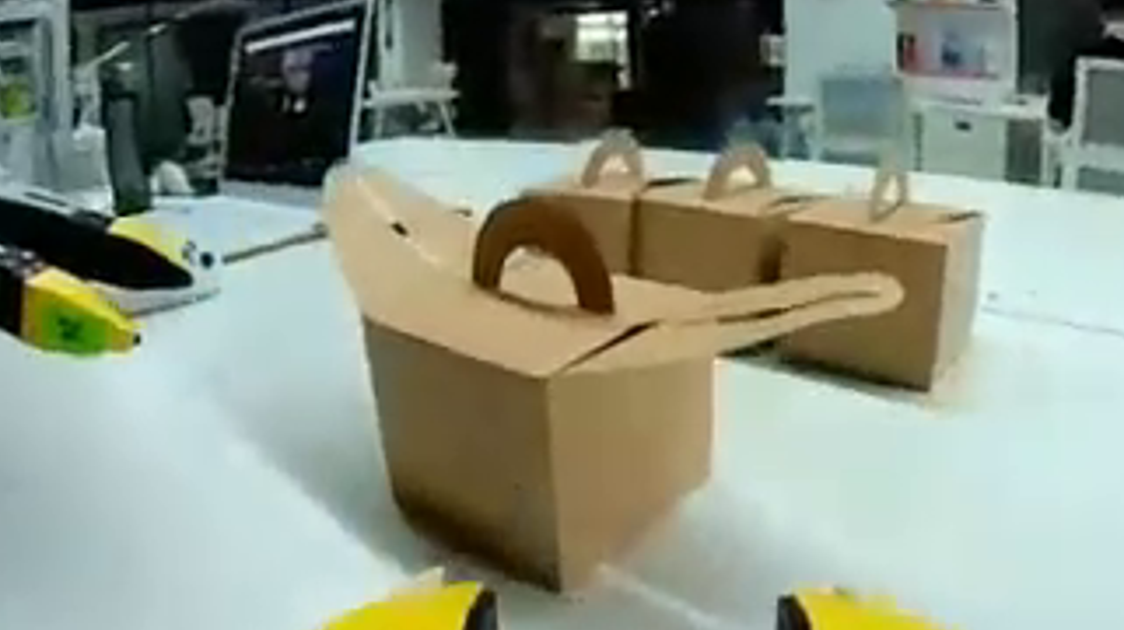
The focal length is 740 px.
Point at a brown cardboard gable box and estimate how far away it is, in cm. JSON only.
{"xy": [540, 386], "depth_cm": 20.5}
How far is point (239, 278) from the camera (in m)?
0.604
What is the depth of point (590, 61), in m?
5.357
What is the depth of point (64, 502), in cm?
24.9
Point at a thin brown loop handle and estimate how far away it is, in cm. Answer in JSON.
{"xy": [526, 225], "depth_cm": 26.1}
